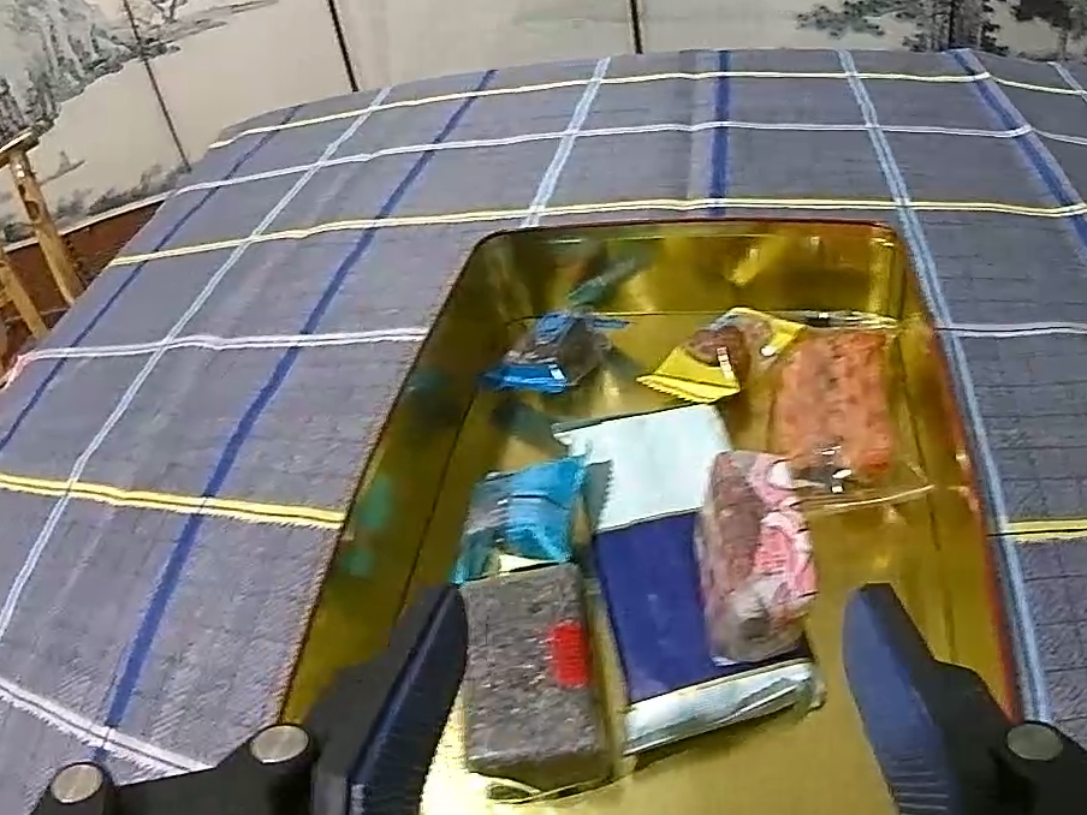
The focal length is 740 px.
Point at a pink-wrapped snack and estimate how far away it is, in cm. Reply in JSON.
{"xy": [755, 546], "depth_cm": 18.5}
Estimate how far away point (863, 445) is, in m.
0.236
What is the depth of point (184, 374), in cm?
34.1
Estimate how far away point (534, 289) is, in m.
0.319
